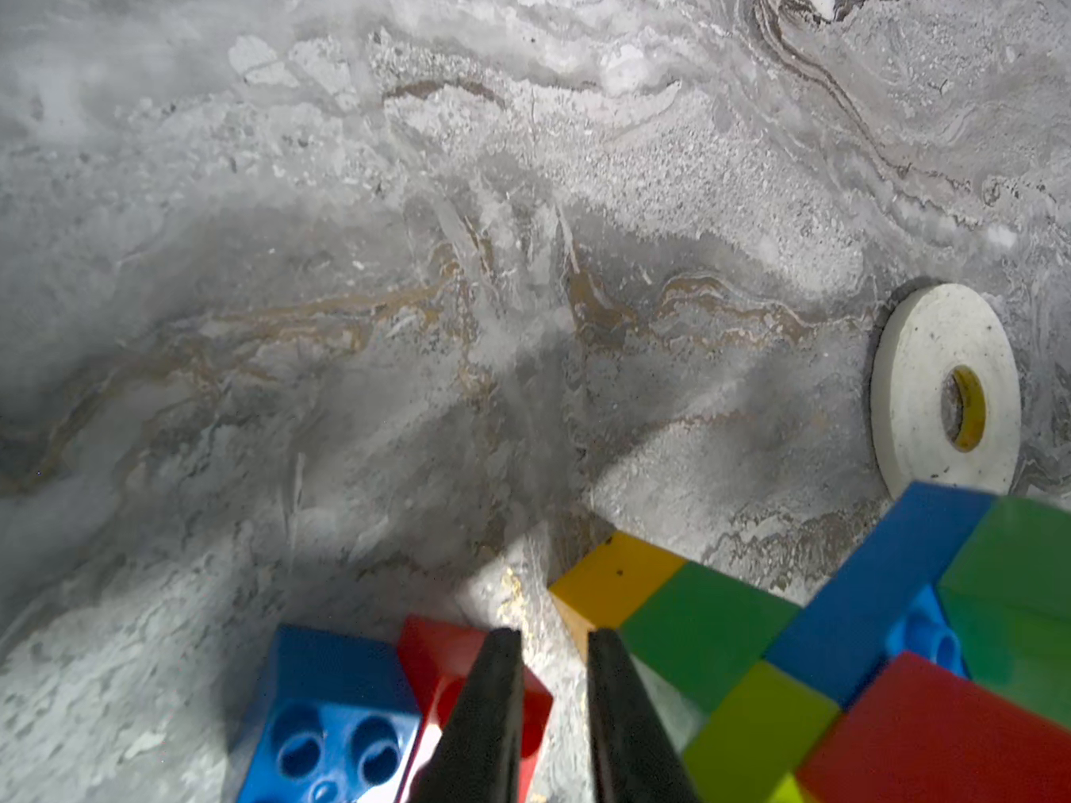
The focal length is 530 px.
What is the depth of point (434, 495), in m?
0.161
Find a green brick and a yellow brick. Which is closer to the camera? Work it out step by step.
Green brick: at (706, 627), depth ≈ 13.6 cm
Yellow brick: at (600, 593), depth ≈ 16.5 cm
Comparison: 13.6 < 16.5
Answer: green brick
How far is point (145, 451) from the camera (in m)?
0.130
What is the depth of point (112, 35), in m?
0.131
